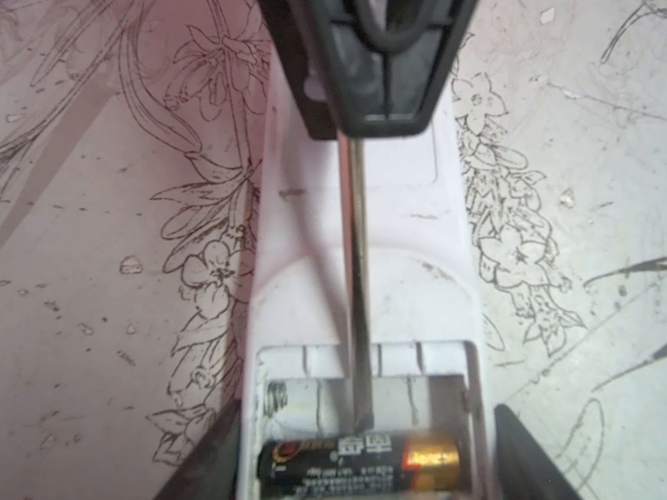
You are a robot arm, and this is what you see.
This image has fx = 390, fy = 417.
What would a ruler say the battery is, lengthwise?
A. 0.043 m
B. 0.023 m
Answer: A. 0.043 m
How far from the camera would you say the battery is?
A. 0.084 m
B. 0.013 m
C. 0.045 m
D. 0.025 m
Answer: A. 0.084 m
